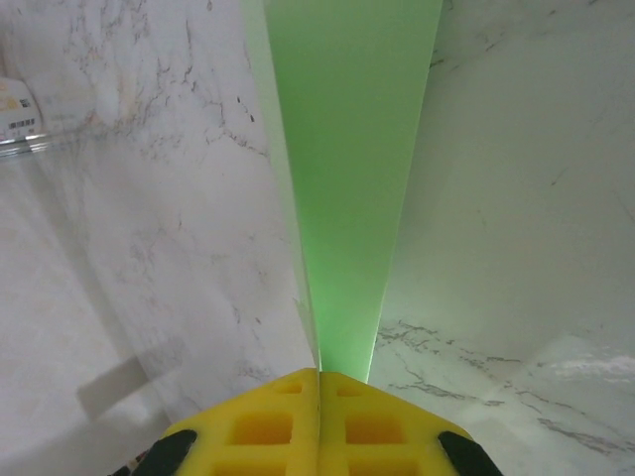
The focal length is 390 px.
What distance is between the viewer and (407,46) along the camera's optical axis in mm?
86

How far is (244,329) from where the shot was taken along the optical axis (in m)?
0.243

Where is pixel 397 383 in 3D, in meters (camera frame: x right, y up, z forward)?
(0.031, -0.055, 0.150)

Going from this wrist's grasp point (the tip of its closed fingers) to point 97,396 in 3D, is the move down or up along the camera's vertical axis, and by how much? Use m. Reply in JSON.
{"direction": "down", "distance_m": 0.218}

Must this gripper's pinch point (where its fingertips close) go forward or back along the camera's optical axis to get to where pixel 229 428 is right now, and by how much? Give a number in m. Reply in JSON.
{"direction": "back", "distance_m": 0.027}

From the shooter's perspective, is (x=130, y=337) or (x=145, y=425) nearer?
(x=130, y=337)

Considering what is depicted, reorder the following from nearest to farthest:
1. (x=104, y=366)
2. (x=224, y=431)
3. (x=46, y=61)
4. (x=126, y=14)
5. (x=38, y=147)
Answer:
(x=224, y=431) < (x=126, y=14) < (x=46, y=61) < (x=38, y=147) < (x=104, y=366)

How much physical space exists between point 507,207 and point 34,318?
0.745 metres

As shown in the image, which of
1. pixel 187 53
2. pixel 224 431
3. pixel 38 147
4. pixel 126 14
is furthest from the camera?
pixel 38 147

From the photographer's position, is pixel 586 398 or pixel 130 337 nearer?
pixel 586 398

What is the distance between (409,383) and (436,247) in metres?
0.060

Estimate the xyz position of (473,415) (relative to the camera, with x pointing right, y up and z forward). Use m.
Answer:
(0.051, -0.057, 0.127)

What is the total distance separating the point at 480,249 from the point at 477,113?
0.114 ft

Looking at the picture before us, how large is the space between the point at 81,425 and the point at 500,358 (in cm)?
70.6

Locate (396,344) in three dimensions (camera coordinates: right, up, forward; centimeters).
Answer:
(2.9, -3.8, 14.2)

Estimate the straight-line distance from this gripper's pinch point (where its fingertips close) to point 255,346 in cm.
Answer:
15.6

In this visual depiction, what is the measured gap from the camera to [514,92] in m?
0.083

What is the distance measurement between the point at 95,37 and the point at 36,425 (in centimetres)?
60.3

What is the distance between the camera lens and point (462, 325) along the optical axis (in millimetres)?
116

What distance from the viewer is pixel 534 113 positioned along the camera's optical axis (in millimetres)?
81

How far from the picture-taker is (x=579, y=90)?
2.92 inches

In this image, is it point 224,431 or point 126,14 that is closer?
point 224,431

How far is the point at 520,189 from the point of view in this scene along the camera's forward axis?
89 mm

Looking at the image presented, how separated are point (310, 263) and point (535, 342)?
2.45 inches

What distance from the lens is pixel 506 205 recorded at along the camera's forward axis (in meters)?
0.093

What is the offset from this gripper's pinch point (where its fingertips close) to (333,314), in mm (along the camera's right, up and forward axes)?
(4, 16, 15)

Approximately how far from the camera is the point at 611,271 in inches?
3.22
